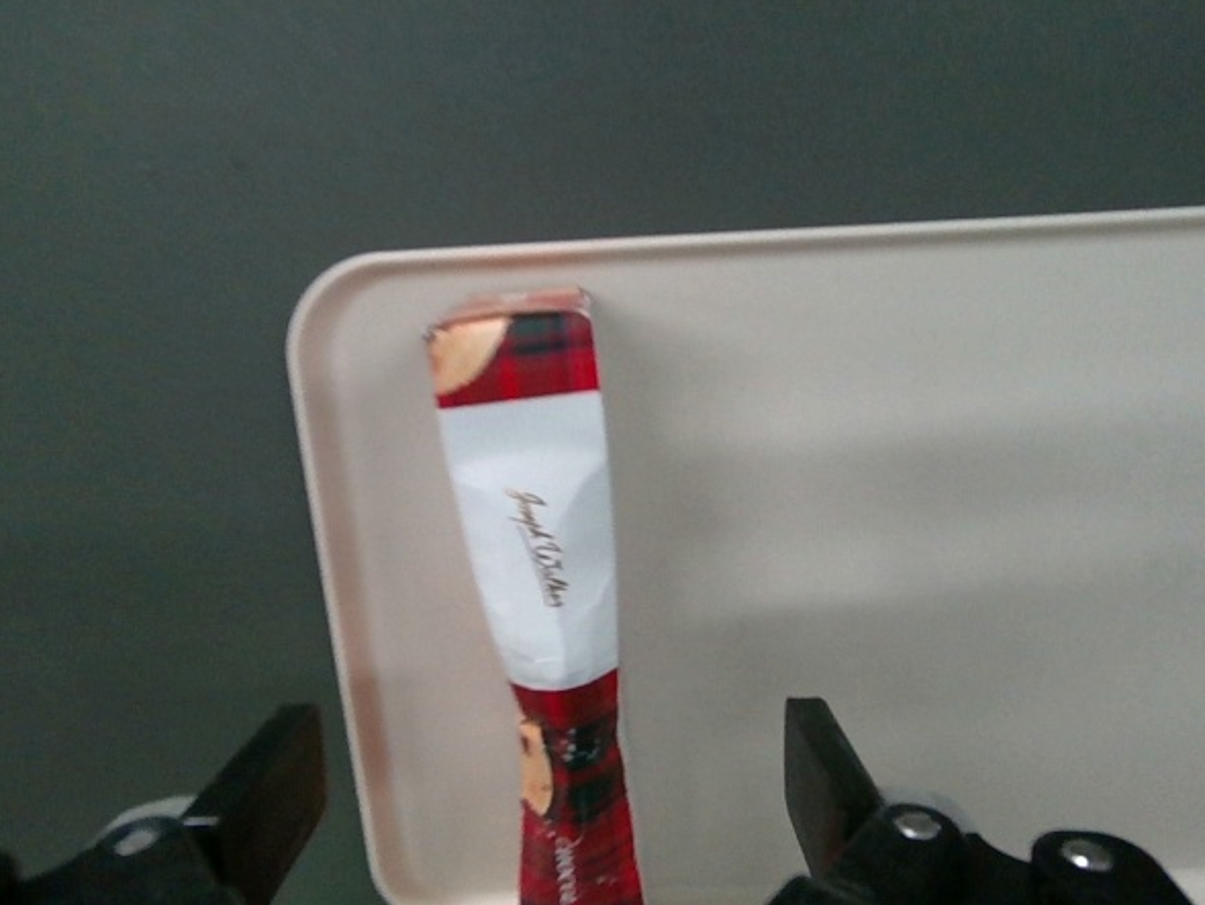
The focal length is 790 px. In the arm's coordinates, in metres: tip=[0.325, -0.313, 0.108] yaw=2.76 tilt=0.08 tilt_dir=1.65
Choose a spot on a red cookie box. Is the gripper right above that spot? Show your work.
Red cookie box: at (552, 626)
Spot straight below the gripper: (552, 620)
Offset right in the picture ≈ 0.000 m
Offset up in the picture ≈ -0.002 m
Picture right, in the arm's axes = (cos(yaw), sin(yaw)) = (cos(2.76), sin(2.76)) = (-0.928, 0.372)
Picture up, in the arm's axes = (-sin(yaw), cos(yaw)) = (-0.372, -0.928)
Move = offset right × picture right + offset up × picture up = 0.000 × (-0.928, 0.372) + (-0.002) × (-0.372, -0.928) = (0.001, 0.002) m
Target = tip + move = (0.325, -0.313) + (0.001, 0.002) = (0.326, -0.311) m
Length of the move = √(0.001² + 0.002²) = 0.002 m
Lined up (within 0.02 m)? 0.002 < 0.02, so yes
